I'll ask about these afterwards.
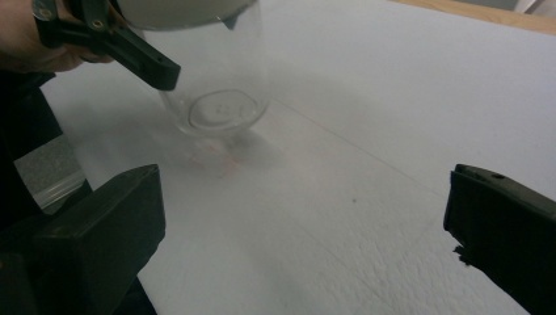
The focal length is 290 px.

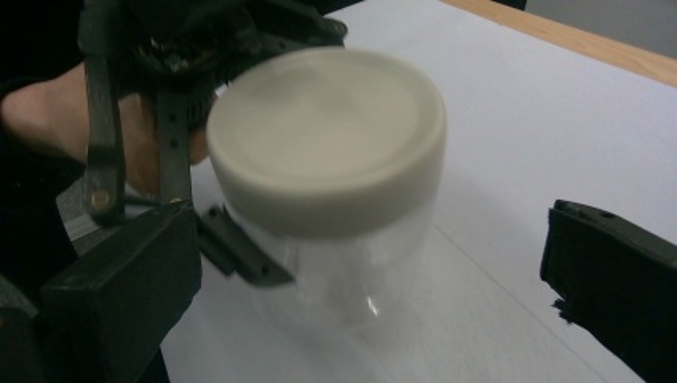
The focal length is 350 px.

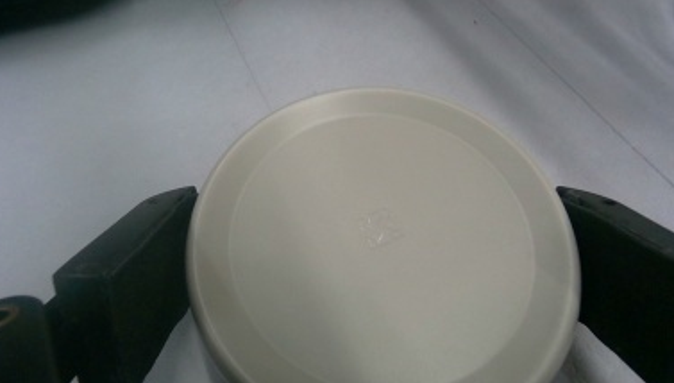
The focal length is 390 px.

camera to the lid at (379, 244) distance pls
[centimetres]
7.4
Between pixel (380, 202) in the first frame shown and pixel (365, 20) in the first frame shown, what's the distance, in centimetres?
32.7
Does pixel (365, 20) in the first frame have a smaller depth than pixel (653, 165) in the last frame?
no
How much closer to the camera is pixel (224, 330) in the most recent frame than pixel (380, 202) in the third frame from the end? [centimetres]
15.5
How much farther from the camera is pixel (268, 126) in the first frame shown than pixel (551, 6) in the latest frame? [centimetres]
15.0
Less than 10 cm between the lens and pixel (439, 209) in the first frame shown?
no
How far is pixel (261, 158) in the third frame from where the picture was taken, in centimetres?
8.4
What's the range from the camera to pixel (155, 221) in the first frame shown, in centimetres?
7.9
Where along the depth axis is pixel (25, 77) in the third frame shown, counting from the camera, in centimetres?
13.4
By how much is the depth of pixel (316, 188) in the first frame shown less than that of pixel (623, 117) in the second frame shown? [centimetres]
8.5
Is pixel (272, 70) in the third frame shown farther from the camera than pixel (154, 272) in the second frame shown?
yes
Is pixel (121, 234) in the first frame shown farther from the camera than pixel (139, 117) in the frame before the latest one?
no
